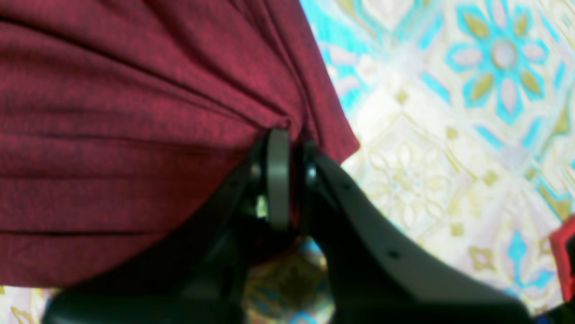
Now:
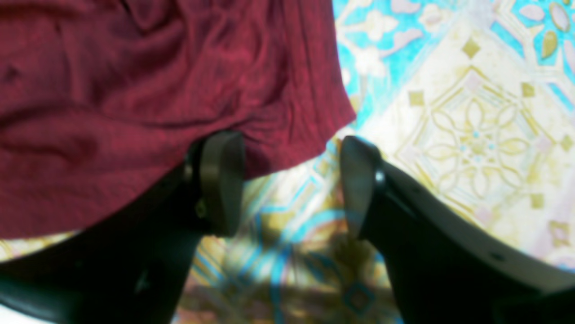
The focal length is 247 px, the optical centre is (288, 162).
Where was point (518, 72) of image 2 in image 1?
[443, 117]
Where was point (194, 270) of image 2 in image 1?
hidden
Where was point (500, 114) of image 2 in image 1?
[426, 154]
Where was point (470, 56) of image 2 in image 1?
[400, 103]
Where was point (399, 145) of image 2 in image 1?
hidden
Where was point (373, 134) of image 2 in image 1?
hidden
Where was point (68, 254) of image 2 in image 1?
on the gripper
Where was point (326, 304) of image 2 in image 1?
out of view
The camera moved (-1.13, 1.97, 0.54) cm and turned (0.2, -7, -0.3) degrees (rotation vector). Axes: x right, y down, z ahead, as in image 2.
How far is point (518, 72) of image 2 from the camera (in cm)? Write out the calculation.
Same point in image 1: (443, 117)
Lens distortion: small
Without the rotation = (443, 117) rotated by (-0.2, 7, 0.3) degrees = (489, 115)
Disparity in y = 115 - 72 = 43 px
Pixels from centre = 115 - 162 = -47 px
Depth = (focal length * move down - pixels from centre * move ahead) / disparity = (247 * 1.97 - (-47) * 0.54) / 43 = (486.59 - (-25.38)) / 43 = 511.97 / 43 = 11.9 cm
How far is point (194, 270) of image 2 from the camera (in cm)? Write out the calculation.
Same point in image 1: hidden, so can't triangulate
Depth by eye ≈ 12.5 cm
